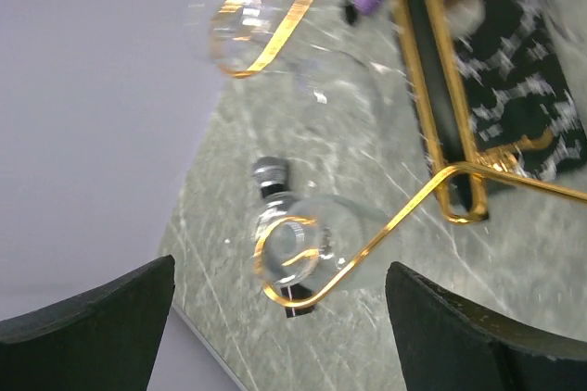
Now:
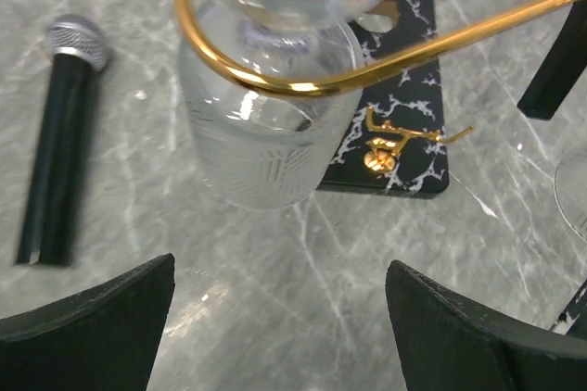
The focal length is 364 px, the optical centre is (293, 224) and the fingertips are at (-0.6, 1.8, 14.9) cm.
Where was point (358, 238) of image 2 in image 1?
[506, 237]
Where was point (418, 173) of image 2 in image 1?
[547, 158]
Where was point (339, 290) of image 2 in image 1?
[501, 287]
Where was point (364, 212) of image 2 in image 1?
[506, 211]
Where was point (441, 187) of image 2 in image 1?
[582, 160]
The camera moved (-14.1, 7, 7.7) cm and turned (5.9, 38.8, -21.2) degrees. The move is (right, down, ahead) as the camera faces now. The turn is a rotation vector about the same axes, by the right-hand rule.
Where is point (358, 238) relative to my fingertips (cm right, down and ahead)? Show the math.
Match in image 1: (506, 237)
Lens distortion: small
Without the rotation = (506, 237) rotated by (-5.9, -38.8, 21.2) degrees = (221, 296)
Disparity in x = 221 − 358 = -137 px
Pixels from centre = 221 − 293 = -72 px
Depth = (focal length × move right − pixels from centre × move ahead) / disparity = (364 × (-14.1) − (-72) × 7.7) / (-137) = (-5132.4 − (-554.4)) / (-137) = -4578 / (-137) = 33.4 cm
Right of the camera = (x − centre x) × depth / focal length = (358 − 293) × 33.4 / 364 = 6.0 cm
Down from the camera = (y − centre y) × depth / focal length = (238 − 224) × 33.4 / 364 = 1.3 cm
From the fingertips = (right, down, depth) − fingertips = (6.0, 1.3, 33.4) − (-0.6, 1.8, 14.9) = (6.6, -0.5, 18.5) cm
If I closed now, would that point be between the fingertips? no
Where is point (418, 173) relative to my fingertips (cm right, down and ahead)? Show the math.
Match in image 1: (547, 158)
Lens distortion: small
Without the rotation = (547, 158) rotated by (-5.9, -38.8, 21.2) degrees = (271, 242)
Disparity in x = 271 − 418 = -147 px
Pixels from centre = 271 − 293 = -22 px
Depth = (focal length × move right − pixels from centre × move ahead) / disparity = (364 × (-14.1) − (-22) × 7.7) / (-147) = (-5132.4 − (-169.4)) / (-147) = -4963 / (-147) = 33.8 cm
Right of the camera = (x − centre x) × depth / focal length = (418 − 293) × 33.8 / 364 = 11.6 cm
Down from the camera = (y − centre y) × depth / focal length = (173 − 224) × 33.8 / 364 = -4.7 cm
From the fingertips = (right, down, depth) − fingertips = (11.6, -4.7, 33.8) − (-0.6, 1.8, 14.9) = (12.2, -6.5, 18.9) cm
If I closed now, would that point be between the fingertips? no
